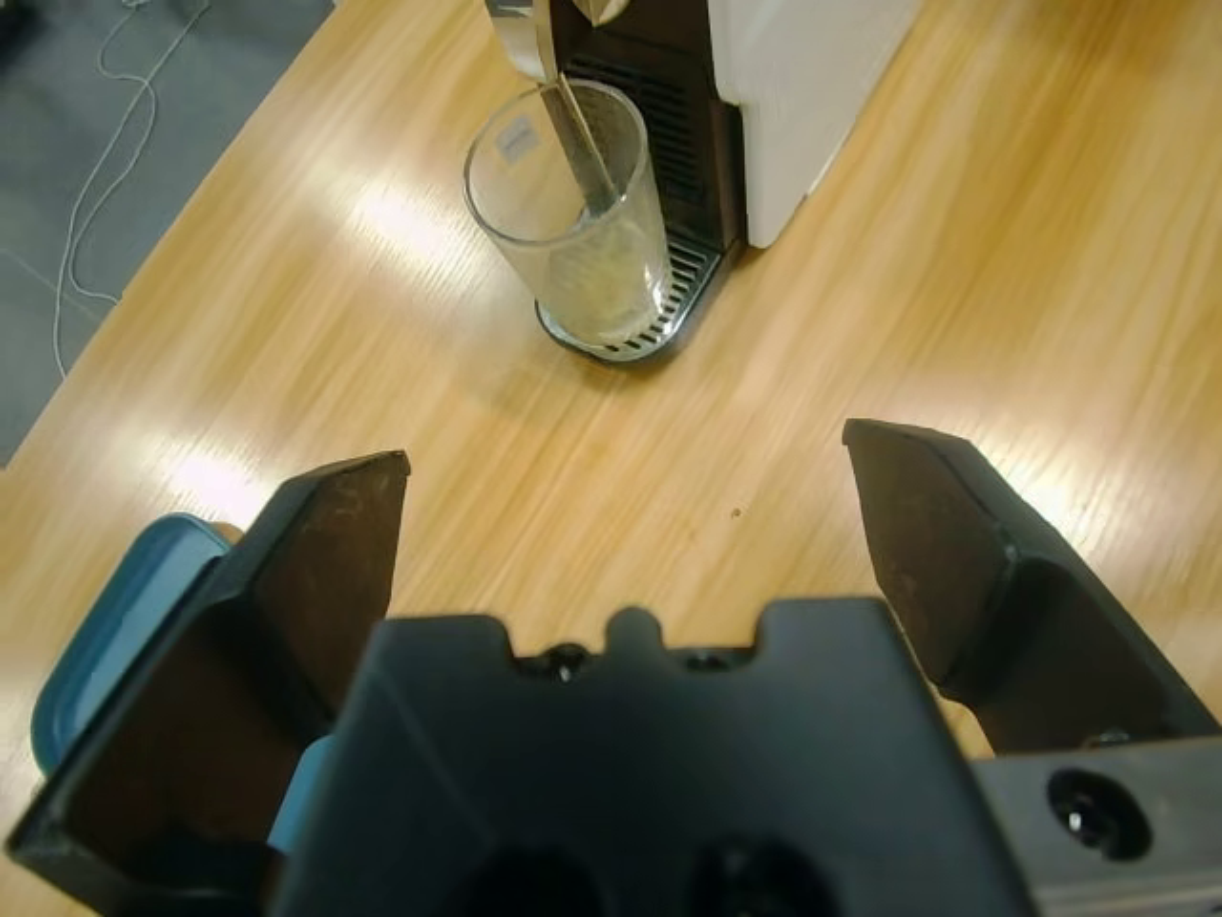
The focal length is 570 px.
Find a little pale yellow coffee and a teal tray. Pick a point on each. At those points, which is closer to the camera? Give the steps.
Little pale yellow coffee: pixel (602, 295), depth ≈ 24.9 cm
Teal tray: pixel (105, 640), depth ≈ 33.8 cm
Depths: 24.9 < 33.8
Closer to the camera: little pale yellow coffee
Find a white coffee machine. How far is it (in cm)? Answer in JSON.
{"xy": [812, 79], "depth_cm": 23.6}
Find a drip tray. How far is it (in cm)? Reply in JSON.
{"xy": [650, 342], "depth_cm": 28.1}
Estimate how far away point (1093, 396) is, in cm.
24.7
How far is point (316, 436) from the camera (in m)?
0.34
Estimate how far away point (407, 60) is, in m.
0.40
